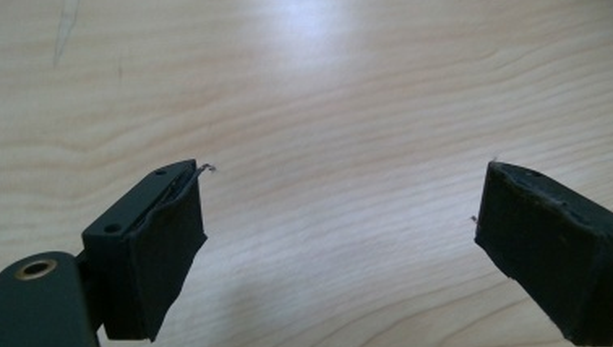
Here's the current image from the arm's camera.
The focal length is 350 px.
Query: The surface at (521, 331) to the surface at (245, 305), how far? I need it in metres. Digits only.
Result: 0.100
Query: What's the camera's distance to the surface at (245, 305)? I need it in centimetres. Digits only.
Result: 13.0
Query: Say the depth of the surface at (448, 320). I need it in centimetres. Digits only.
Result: 12.7
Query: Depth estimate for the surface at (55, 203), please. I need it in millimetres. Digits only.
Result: 150
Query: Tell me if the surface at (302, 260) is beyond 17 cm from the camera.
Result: No.
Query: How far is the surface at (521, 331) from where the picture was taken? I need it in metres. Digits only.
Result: 0.125
